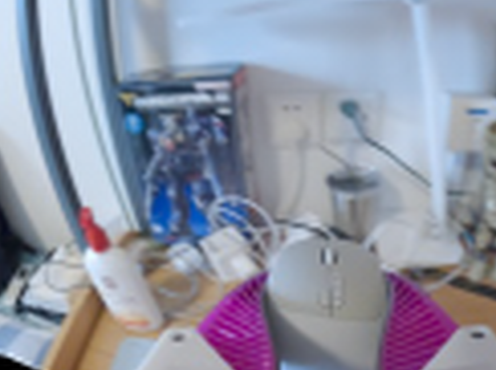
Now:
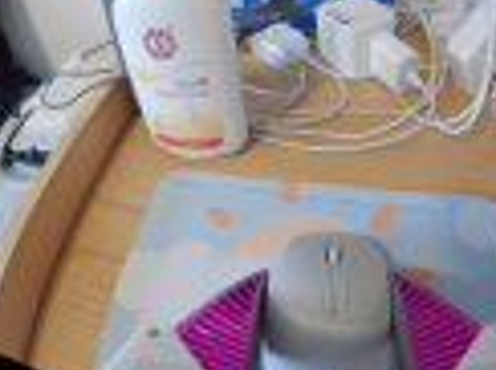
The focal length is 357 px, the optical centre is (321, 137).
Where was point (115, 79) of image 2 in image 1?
[90, 286]
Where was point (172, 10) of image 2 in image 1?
[111, 270]
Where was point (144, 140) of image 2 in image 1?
[110, 321]
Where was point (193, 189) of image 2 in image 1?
[137, 347]
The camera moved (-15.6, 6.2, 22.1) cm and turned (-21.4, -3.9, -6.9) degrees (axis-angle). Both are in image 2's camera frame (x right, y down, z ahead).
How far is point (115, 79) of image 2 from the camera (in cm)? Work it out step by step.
In image 1: (90, 286)
Lens distortion: too large to triangulate
Depth ≈ 27.5 cm
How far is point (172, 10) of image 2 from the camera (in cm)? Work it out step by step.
In image 1: (111, 270)
Lens distortion: too large to triangulate
Depth ≈ 18.2 cm
